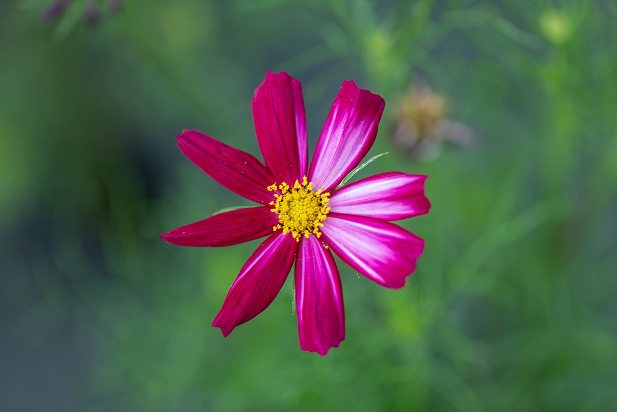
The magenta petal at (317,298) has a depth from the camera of 211 mm.
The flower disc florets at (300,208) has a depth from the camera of 220 mm.
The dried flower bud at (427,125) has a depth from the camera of 314 mm.
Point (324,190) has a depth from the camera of 221 mm.
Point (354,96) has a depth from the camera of 209 mm.
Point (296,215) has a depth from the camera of 219 mm.
